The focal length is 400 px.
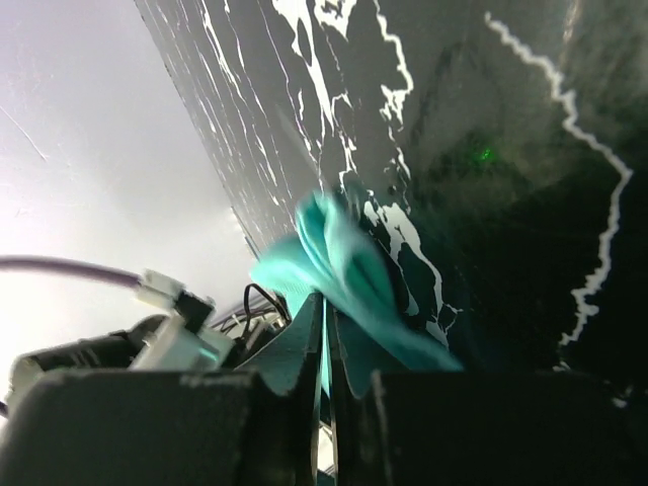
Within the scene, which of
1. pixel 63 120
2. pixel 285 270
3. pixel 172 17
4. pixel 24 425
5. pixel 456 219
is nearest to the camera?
pixel 24 425

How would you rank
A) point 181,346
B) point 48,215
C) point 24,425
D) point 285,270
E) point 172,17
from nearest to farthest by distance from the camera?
point 24,425 → point 285,270 → point 181,346 → point 172,17 → point 48,215

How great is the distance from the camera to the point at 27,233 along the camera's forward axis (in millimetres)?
617

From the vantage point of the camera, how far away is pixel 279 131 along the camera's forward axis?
0.14 metres

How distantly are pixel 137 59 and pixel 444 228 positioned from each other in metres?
0.59

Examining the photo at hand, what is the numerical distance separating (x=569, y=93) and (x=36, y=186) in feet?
2.34

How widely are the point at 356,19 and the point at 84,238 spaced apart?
0.73 m

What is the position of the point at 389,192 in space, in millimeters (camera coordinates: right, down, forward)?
(13, -12, 84)

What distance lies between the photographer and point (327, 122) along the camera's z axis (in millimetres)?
96

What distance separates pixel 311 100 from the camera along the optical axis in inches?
3.90

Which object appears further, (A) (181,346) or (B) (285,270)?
(A) (181,346)

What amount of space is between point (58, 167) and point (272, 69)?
60.3 centimetres

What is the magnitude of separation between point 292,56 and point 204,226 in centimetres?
71.0

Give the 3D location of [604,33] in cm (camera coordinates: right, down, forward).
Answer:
(2.2, -1.7, 3.2)

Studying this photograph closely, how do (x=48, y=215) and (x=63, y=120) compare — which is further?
(x=48, y=215)

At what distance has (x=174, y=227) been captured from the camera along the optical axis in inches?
29.03

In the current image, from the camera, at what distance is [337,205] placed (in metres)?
0.12

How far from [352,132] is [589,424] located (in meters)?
0.07

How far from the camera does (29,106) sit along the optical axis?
0.52 m

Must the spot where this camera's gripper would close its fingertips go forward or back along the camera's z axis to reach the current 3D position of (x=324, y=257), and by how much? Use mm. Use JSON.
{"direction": "back", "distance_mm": 22}

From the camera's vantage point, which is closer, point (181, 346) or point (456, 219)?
point (456, 219)

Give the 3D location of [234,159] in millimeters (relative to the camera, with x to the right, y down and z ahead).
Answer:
(-77, -72, 324)

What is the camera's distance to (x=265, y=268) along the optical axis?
0.535 feet

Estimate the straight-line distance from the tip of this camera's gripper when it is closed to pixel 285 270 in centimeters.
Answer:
1.8

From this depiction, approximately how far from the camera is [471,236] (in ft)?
0.21

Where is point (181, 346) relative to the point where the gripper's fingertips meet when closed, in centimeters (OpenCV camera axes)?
(-6.5, 2.6, 3.0)

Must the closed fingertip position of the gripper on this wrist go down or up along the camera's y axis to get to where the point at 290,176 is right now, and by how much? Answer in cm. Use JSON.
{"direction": "up", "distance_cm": 4.9}
